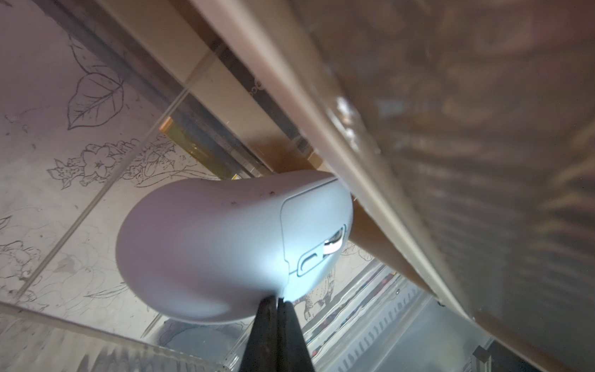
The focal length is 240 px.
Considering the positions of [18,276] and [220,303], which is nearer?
[220,303]

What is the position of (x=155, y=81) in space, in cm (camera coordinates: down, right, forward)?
(-6.8, -9.9, 15.6)

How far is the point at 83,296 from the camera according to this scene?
6.53 inches

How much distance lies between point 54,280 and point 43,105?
11.1 cm

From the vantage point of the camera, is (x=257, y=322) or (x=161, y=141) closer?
(x=257, y=322)

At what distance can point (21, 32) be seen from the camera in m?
0.116

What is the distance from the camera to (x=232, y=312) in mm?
86

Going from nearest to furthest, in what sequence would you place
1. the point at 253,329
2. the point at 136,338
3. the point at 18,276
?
the point at 253,329, the point at 18,276, the point at 136,338

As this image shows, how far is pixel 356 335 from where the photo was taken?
0.369m

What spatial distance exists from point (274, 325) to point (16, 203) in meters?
0.178

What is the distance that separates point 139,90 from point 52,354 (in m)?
0.194

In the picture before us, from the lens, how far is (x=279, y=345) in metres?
0.071

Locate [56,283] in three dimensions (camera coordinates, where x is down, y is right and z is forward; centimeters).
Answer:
(6.4, -17.0, 15.4)

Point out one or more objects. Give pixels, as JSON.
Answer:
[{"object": "pale blue mouse", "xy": [223, 246]}]

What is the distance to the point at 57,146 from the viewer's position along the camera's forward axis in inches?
5.39

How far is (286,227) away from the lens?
3.55 inches

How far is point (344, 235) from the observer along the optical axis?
0.356 feet

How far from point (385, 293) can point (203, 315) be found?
0.359 meters
